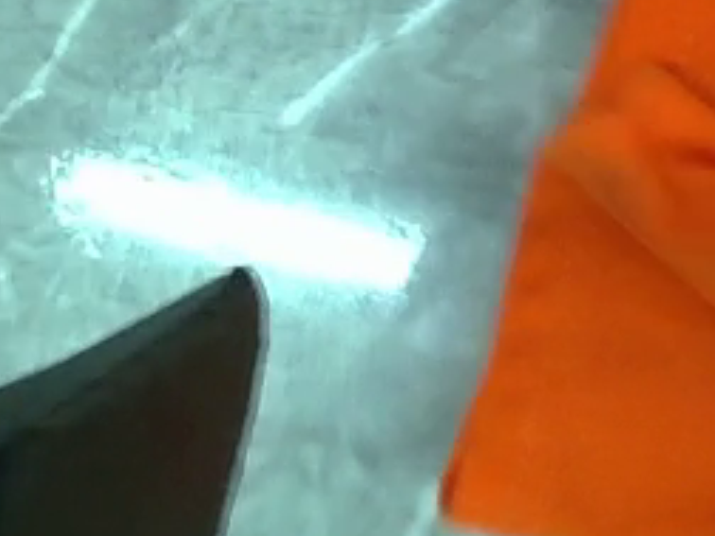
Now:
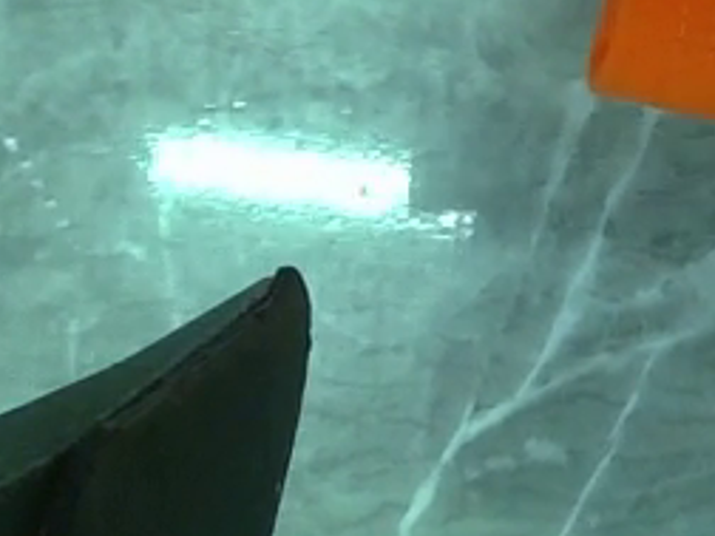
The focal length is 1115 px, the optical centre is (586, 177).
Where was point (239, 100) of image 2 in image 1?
hidden
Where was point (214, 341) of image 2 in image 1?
on the gripper
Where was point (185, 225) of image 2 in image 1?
out of view
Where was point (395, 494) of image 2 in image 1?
out of view
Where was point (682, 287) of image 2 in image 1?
out of view
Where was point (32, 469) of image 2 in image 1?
on the gripper
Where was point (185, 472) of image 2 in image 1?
on the gripper
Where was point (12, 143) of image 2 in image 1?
out of view
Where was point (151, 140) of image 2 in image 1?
hidden
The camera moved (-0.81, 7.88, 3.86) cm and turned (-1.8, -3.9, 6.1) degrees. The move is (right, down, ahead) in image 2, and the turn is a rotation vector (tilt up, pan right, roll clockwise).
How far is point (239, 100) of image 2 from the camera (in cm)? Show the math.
Same point in image 1: hidden, so can't triangulate
Depth ≈ 20.9 cm
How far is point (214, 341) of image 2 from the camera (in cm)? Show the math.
Same point in image 1: it moves with the camera, so can't triangulate
Depth ≈ 11.7 cm
